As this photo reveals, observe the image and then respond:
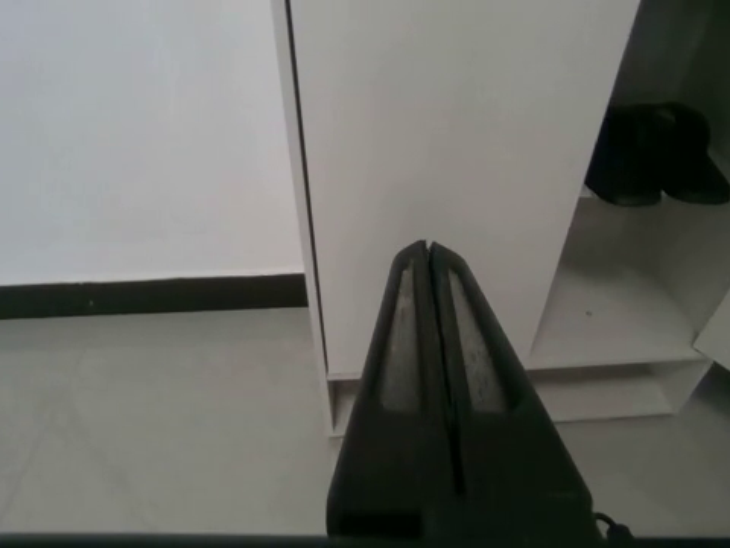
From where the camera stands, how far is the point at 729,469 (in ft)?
2.229

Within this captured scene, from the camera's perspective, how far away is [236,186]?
2.468ft

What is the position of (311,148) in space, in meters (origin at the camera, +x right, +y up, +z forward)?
(-0.042, 0.099, 0.397)

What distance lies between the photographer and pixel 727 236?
59.4 centimetres

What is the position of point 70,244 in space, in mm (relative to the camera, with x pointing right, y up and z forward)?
(-462, 47, 804)

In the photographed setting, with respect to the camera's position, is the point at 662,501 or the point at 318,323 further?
the point at 662,501

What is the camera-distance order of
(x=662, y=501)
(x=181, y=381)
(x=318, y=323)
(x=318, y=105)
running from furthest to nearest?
(x=181, y=381)
(x=662, y=501)
(x=318, y=323)
(x=318, y=105)

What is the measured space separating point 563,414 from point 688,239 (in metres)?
0.305

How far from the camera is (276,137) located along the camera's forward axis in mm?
702

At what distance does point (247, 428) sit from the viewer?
73.5 cm

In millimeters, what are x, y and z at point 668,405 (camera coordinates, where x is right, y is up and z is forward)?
(465, -201, 732)

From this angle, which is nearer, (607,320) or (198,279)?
(607,320)

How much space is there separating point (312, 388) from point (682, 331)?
0.543m

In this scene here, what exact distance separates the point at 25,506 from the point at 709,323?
0.917 meters

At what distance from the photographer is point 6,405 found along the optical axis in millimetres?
773

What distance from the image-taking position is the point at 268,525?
2.054 feet

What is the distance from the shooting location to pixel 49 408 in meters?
0.766

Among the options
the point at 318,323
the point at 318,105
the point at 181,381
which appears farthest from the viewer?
the point at 181,381

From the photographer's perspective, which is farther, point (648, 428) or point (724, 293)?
point (648, 428)

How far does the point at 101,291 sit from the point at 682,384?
3.049ft

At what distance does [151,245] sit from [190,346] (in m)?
0.175

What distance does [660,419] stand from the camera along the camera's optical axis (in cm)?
73.8

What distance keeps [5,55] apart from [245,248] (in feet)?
1.267
